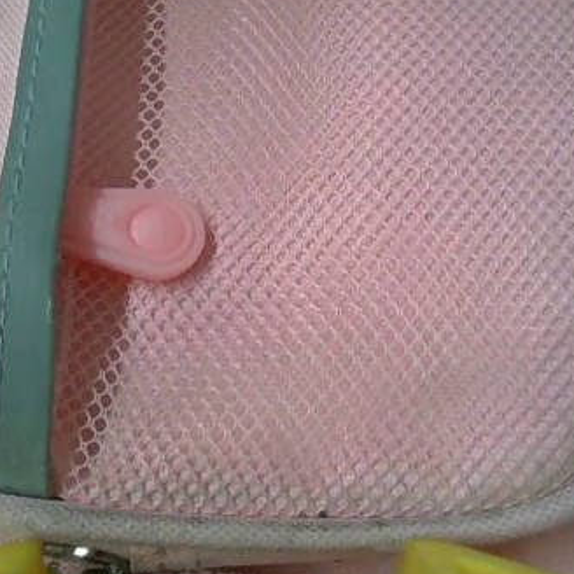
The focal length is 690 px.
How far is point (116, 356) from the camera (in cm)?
10.0
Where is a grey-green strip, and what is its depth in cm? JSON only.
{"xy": [20, 340], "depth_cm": 9.4}
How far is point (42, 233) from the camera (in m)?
0.096
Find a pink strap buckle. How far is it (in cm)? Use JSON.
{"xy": [144, 235], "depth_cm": 10.0}
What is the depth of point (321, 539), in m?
0.091
